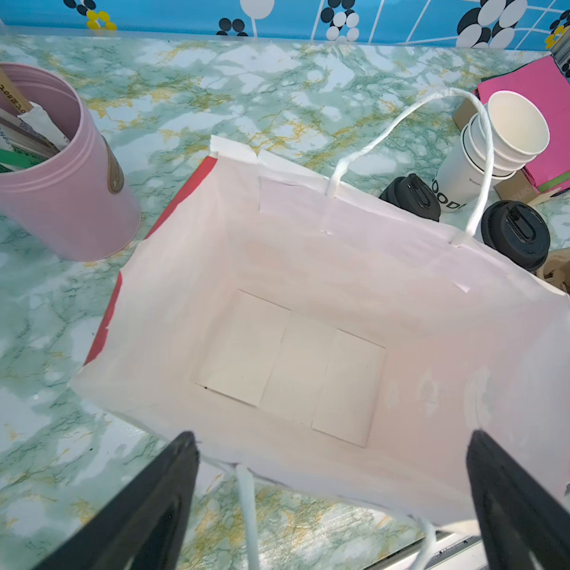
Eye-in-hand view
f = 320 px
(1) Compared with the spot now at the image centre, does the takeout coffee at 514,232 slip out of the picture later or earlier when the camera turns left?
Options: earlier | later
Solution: earlier
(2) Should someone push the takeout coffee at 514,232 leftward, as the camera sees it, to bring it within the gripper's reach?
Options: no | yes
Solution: yes
